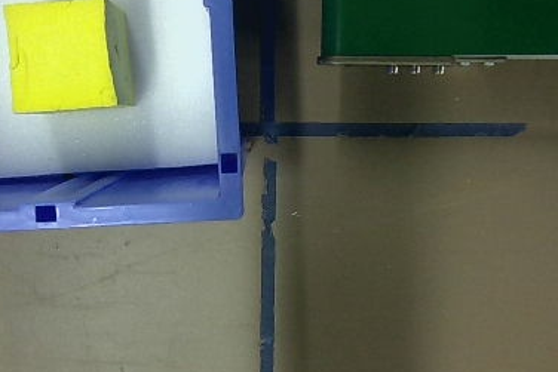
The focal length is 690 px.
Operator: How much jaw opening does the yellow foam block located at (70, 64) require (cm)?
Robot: approx. 7.1 cm
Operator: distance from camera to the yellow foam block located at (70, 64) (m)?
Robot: approx. 0.396 m
